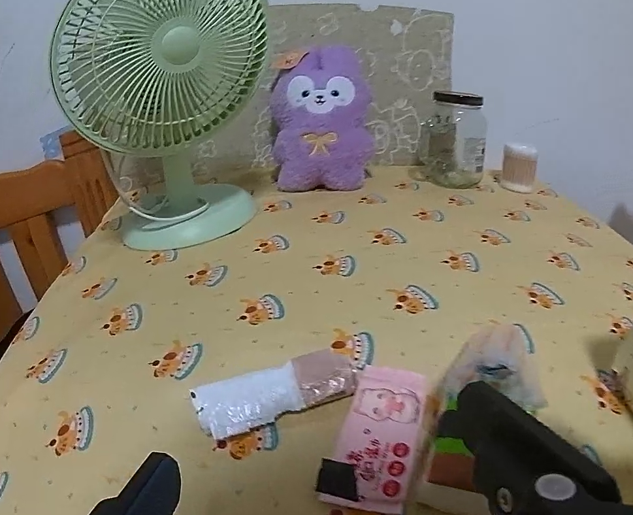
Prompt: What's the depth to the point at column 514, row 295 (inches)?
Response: 12.1 in

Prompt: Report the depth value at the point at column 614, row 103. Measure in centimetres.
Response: 62.1 cm

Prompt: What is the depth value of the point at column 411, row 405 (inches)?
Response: 7.9 in

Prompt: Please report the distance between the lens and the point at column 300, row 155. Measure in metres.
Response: 0.531 m

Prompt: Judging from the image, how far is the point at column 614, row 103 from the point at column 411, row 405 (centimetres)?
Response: 81.4 cm

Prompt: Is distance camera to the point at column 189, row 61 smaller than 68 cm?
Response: yes

